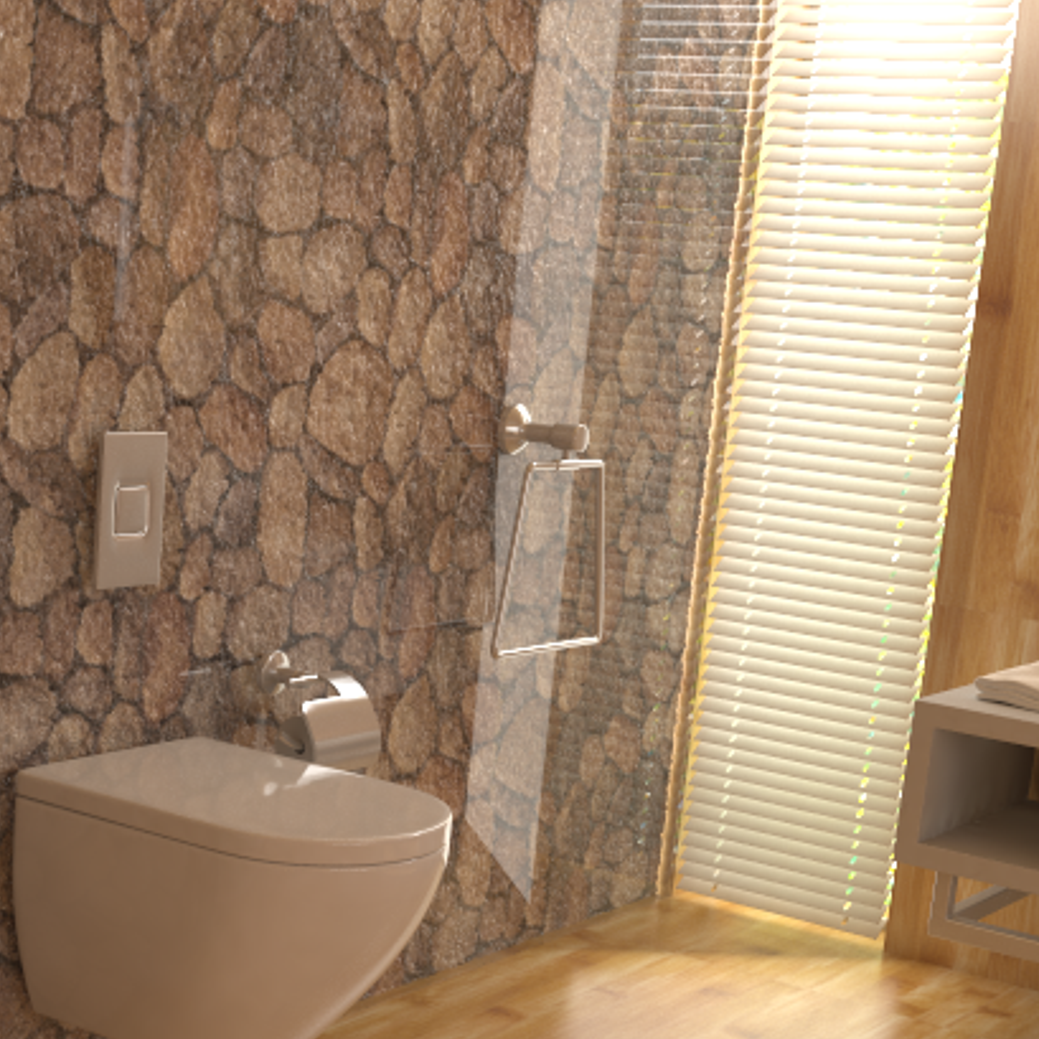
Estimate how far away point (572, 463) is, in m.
3.570
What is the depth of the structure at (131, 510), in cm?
292.4
